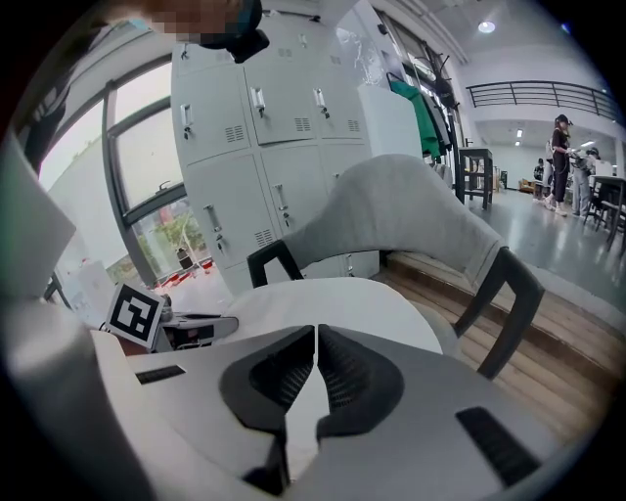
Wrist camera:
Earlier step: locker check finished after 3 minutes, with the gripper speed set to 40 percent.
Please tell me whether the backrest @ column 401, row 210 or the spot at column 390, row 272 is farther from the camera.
the spot at column 390, row 272
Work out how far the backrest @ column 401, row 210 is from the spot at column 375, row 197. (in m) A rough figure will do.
about 0.09 meters
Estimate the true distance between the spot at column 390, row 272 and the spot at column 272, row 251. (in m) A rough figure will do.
about 0.93 meters
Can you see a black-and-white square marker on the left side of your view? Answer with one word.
Yes
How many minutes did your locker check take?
3 minutes
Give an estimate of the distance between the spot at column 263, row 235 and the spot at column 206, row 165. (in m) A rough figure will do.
about 0.37 meters
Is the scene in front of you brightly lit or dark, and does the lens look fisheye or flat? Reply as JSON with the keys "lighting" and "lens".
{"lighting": "bright", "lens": "fisheye"}
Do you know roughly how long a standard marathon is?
A standard marathon is about 42.2 kilometres long.
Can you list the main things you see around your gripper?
Chair, lockers, windows, hanging clothes, people, square marker
